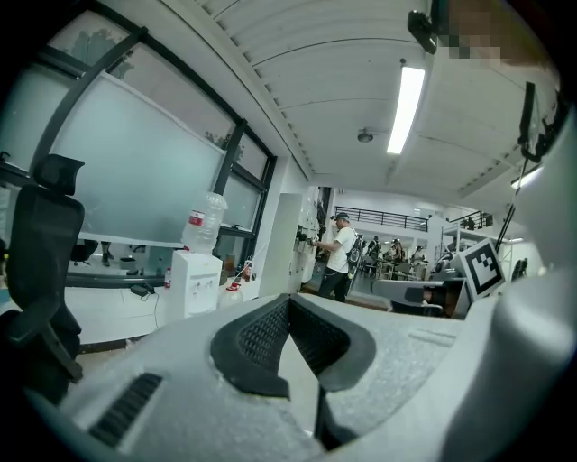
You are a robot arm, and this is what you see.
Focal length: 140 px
* **lens-to-surface at 215,218 distance:** 3.1 feet
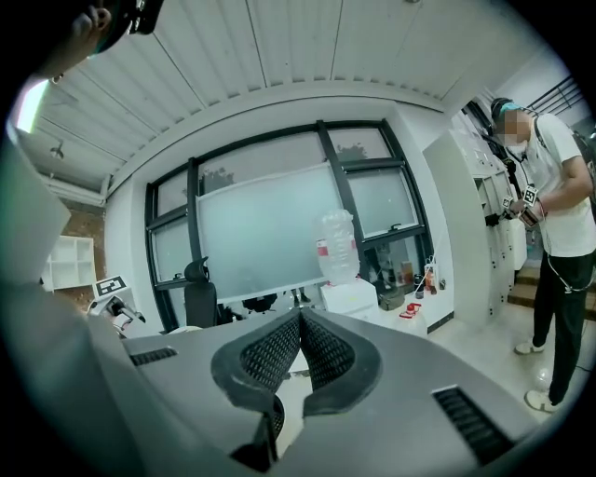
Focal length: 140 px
* **lens-to-surface at 377,205 distance:** 4.7 feet
